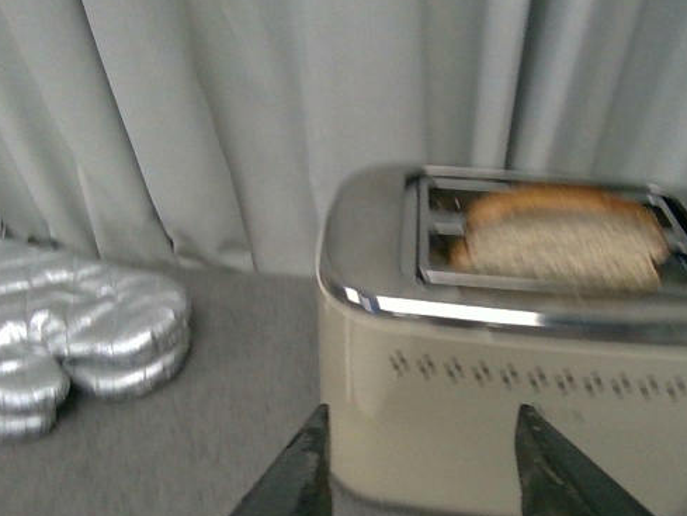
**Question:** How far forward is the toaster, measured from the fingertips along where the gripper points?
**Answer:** Roughly 0.144 metres ahead of the tips.

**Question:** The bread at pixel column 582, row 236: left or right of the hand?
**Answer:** Easy: right.

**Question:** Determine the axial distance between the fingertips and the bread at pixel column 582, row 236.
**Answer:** Still 0.179 metres.

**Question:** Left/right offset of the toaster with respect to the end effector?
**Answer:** Should be 0.135 metres right.

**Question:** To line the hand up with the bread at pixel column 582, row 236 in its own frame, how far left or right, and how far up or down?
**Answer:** The gripper should go 0.099 metres right and 0.045 metres down.

